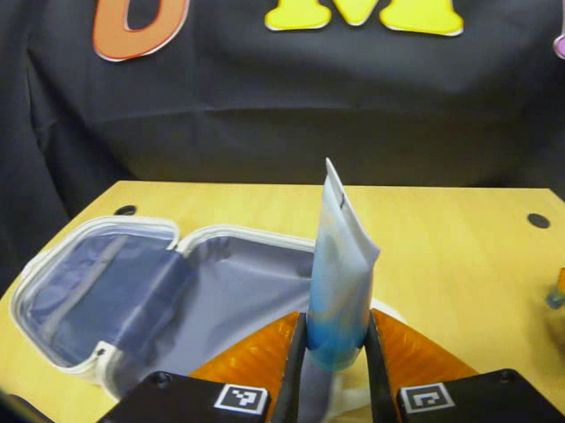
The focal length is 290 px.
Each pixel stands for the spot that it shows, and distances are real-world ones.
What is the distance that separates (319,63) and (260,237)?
13.41 inches

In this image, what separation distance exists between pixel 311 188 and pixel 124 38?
577 mm

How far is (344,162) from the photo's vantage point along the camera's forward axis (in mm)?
543

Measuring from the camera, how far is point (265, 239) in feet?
1.166

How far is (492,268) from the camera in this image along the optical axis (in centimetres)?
33.8

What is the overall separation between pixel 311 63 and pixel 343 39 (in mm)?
73

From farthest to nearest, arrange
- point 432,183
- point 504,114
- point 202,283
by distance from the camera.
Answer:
point 432,183, point 504,114, point 202,283

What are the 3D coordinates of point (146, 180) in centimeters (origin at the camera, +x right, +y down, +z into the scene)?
(-34.9, -8.2, 66.6)

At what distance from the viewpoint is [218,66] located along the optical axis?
1.519ft

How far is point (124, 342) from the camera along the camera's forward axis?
0.755ft

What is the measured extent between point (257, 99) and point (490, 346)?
0.568 metres

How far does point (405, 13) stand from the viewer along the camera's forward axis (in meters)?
0.339

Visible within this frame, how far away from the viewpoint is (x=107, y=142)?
23.71 inches

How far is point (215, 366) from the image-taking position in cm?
9.1

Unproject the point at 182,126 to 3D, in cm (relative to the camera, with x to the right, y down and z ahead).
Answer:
(-21.6, -19.3, 54.9)

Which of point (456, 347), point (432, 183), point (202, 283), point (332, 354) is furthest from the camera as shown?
point (432, 183)

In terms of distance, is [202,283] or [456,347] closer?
[456,347]

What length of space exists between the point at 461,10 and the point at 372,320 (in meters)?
0.556

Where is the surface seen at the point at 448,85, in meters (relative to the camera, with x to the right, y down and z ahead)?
(0.284, -0.256, 0.398)

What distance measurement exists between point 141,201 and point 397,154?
0.548 m

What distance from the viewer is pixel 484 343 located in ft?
0.798

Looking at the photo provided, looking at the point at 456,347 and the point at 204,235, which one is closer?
the point at 456,347
